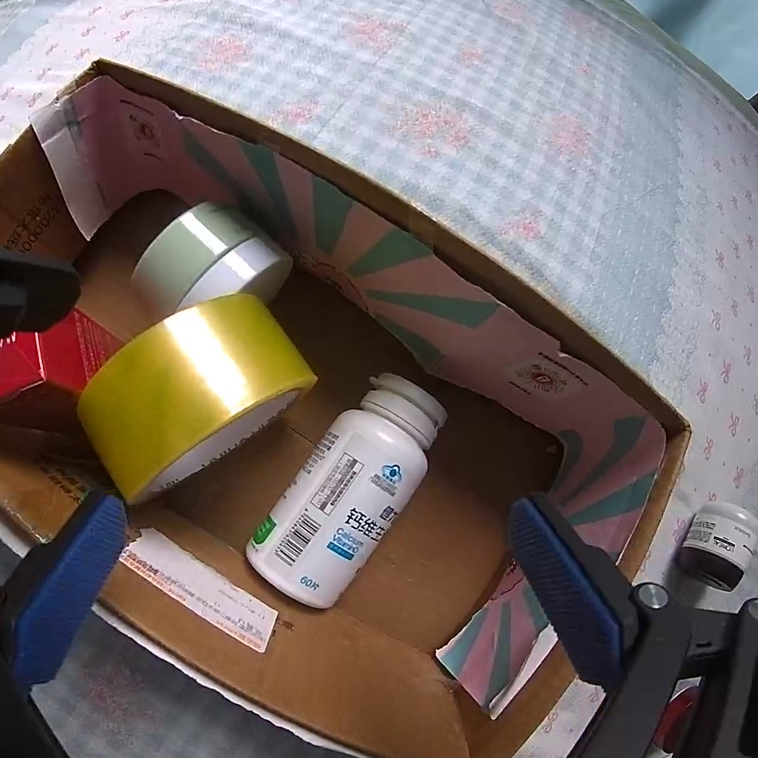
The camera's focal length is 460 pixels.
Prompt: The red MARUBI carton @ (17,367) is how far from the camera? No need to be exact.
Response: It's 13 cm away.

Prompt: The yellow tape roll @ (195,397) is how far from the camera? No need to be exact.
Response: It's 14 cm away.

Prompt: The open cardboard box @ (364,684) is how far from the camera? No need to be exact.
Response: It's 15 cm away.

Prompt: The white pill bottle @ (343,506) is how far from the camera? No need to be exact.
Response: It's 18 cm away.

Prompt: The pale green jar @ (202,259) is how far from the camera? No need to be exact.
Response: It's 18 cm away.

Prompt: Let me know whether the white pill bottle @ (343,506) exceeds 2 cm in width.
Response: Yes

